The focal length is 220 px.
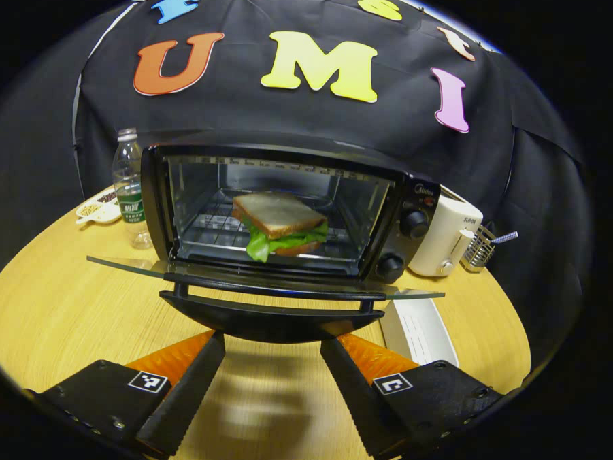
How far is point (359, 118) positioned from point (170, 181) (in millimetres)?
566

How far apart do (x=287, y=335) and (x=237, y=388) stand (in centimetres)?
12.4

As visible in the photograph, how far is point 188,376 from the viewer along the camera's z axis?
0.213 ft

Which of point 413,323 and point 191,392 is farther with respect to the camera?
point 413,323

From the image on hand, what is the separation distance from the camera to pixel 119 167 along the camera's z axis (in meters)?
0.200

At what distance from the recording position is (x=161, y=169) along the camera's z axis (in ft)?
0.587

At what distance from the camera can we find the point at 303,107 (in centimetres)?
52.6

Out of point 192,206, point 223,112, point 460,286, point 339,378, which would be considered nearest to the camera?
point 339,378

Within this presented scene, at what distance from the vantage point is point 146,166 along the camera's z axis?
0.168 metres

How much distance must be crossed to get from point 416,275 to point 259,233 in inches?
11.12

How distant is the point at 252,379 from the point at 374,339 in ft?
0.484

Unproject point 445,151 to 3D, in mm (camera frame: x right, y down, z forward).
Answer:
(505, -318, 607)

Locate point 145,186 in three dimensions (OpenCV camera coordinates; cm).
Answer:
(-17.1, -5.7, 18.3)

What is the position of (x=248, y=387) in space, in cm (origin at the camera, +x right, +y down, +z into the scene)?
(-4.8, 16.6, 14.6)

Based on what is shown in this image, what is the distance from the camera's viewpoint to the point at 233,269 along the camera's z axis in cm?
24.7

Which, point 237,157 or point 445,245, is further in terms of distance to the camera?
point 445,245

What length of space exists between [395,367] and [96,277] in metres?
0.372

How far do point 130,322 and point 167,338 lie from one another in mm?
57

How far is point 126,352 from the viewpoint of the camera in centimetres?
13.2

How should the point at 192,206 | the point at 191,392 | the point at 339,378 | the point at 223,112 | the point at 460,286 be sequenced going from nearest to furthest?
the point at 191,392
the point at 339,378
the point at 192,206
the point at 460,286
the point at 223,112

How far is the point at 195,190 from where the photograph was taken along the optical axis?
10.80 inches

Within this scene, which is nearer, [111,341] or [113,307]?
[111,341]

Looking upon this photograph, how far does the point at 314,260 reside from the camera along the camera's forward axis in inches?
10.33
